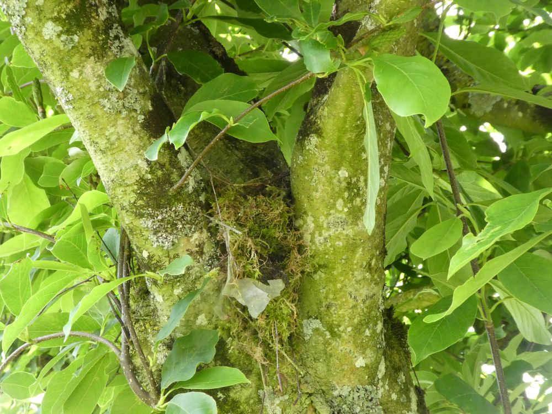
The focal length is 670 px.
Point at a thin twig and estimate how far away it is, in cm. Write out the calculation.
Position in the image: (127, 314)
Edges: (122, 228), (155, 399)
Apparent size = sqrt((155 - 122)**2 + (399 - 228)**2) = 174 px
Physical size ~ 18.0 cm
Depth = focal length * physical size / apparent size = 670 * 18.0 / 174 = 69.3 cm
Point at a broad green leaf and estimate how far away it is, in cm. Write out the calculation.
Position in the image: (371, 165)
Edges: (369, 84), (371, 233)
Apparent size = sqrt((371 - 369)**2 + (233 - 84)**2) = 149 px
Physical size ~ 13.1 cm
Depth = focal length * physical size / apparent size = 670 * 13.1 / 149 = 58.9 cm
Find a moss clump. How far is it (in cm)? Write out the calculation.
Position in the image: (263, 263)
Edges: (258, 194), (266, 361)
Apparent size = sqrt((266 - 258)**2 + (361 - 194)**2) = 167 px
Physical size ~ 17.7 cm
Depth = focal length * physical size / apparent size = 670 * 17.7 / 167 = 71.0 cm
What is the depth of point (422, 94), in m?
0.55
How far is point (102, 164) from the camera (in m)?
0.66
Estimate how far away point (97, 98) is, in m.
0.65
